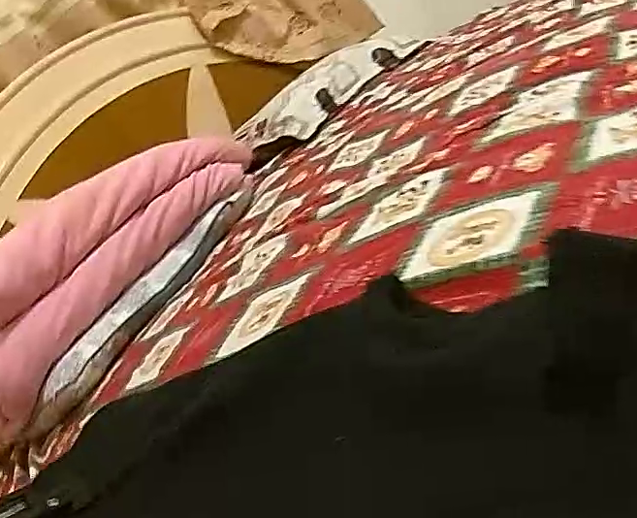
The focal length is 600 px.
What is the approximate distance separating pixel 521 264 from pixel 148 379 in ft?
1.373

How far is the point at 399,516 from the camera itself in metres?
0.198

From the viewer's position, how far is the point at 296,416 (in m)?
0.285

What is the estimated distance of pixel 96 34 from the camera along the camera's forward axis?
134.6cm

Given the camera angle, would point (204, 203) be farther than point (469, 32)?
No

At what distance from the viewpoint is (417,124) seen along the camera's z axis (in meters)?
0.701

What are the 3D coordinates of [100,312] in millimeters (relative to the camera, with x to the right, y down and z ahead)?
(-310, 61, 800)

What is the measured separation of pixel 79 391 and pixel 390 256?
20.22 inches

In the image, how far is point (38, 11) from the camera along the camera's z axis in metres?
1.323

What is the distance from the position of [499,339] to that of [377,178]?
39.3 cm

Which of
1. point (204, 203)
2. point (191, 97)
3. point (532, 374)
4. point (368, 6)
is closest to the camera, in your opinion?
point (532, 374)

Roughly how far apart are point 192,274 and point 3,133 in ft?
2.082

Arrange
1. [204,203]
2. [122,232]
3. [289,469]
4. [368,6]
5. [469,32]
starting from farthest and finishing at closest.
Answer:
[368,6], [469,32], [204,203], [122,232], [289,469]

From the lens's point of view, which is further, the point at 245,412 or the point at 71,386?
the point at 71,386

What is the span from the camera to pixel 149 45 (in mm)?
1444

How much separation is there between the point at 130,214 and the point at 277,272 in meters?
0.429

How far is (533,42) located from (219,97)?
98.4 cm

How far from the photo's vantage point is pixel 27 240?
77.5 centimetres

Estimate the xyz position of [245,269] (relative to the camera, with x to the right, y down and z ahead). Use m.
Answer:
(-0.077, 0.009, 0.628)

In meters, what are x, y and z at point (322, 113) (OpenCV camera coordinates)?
(-0.003, -0.310, 1.250)

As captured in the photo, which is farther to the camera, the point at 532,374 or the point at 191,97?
the point at 191,97

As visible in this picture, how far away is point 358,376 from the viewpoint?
0.266 metres

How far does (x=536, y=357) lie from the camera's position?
0.200m
